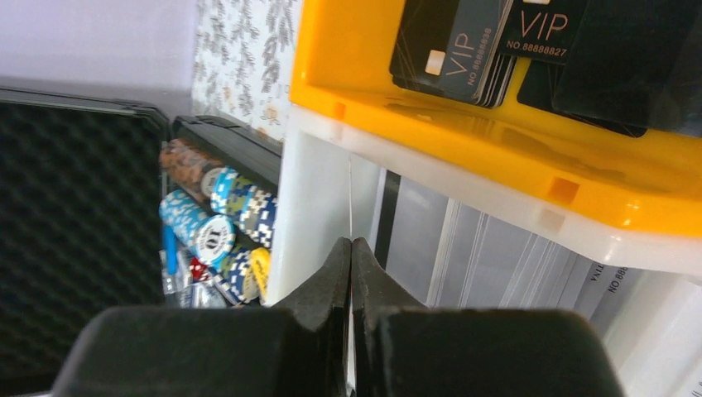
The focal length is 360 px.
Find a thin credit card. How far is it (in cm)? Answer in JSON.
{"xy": [542, 24], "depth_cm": 15.2}
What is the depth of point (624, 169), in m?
0.117
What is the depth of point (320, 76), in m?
0.165
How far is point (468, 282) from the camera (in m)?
0.207
